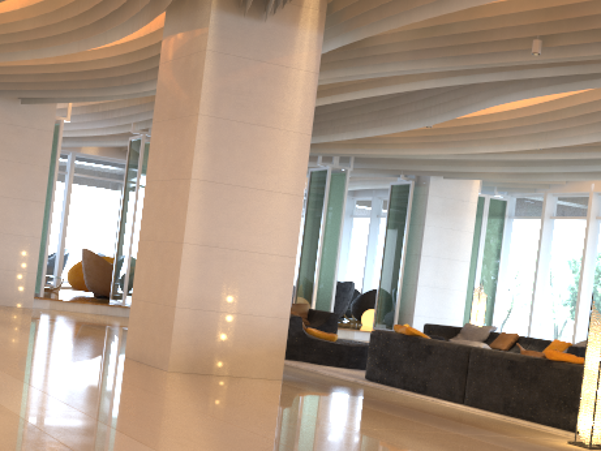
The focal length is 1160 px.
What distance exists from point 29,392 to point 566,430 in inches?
182

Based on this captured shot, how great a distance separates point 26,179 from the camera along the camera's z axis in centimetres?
2002

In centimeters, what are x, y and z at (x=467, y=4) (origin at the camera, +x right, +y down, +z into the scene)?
(142, -188, 1004)

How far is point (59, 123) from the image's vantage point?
20663mm

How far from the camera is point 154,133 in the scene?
12177 millimetres

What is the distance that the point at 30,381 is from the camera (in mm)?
8795

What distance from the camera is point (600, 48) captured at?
1120 cm

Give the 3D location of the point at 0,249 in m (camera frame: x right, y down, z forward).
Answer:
(-5.18, 0.42, 19.81)

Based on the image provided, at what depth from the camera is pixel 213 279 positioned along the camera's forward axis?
11.3 meters

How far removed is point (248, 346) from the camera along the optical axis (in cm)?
1145

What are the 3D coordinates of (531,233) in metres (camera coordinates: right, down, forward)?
(4.96, 0.19, 25.09)

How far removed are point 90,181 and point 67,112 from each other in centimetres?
778

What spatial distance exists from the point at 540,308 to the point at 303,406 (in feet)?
51.9

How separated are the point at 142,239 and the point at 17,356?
2.01 m

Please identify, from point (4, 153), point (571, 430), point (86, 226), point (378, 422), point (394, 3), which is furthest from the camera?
point (86, 226)

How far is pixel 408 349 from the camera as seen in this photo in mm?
12096

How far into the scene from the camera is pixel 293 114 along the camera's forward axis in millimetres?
11658

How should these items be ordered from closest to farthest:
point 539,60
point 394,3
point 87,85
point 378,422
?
point 378,422
point 394,3
point 539,60
point 87,85

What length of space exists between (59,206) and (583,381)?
66.4 ft

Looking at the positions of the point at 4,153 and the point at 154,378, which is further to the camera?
the point at 4,153

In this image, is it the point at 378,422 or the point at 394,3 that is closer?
the point at 378,422

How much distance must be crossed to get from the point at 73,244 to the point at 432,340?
17.9 m

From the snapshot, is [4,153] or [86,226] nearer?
[4,153]
